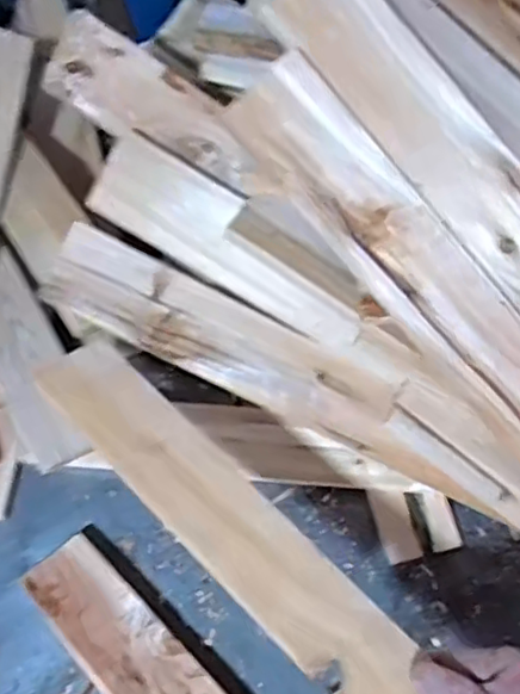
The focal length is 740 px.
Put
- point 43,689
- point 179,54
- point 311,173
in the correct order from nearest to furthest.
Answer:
point 311,173
point 43,689
point 179,54

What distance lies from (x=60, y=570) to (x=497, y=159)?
489mm

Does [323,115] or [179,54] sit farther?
[179,54]

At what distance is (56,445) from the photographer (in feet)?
2.23

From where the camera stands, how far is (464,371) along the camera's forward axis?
520mm

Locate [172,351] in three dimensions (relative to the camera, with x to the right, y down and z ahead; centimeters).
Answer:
(-7.1, 0.6, 62.5)

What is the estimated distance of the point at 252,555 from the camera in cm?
51.8

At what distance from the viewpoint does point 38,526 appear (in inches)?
27.65

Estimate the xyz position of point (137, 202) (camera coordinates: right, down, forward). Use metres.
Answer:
(-0.096, -0.112, 0.637)

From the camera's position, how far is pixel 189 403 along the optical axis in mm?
703

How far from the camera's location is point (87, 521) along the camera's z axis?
701 millimetres

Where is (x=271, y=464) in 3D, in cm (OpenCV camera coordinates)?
(1.1, 11.1, 69.4)

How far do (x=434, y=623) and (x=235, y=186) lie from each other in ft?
1.37

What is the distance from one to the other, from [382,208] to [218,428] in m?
0.28

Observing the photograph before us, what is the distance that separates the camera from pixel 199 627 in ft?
2.14

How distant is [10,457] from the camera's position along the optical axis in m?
0.72

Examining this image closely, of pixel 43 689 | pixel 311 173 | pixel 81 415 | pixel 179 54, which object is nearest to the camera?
pixel 311 173

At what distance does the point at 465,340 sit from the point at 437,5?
0.26 meters

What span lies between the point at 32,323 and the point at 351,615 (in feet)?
1.36

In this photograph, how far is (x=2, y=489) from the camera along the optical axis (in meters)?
0.71

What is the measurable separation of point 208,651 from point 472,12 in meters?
0.56

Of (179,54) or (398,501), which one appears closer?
(398,501)

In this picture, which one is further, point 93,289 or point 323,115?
point 93,289
